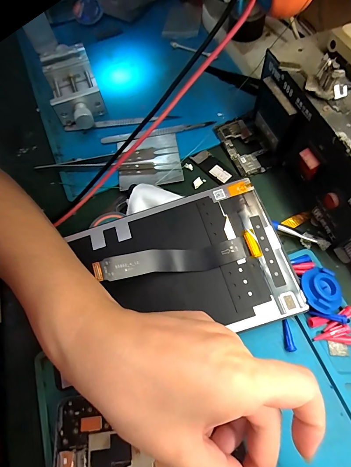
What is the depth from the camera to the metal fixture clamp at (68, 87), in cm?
34.0
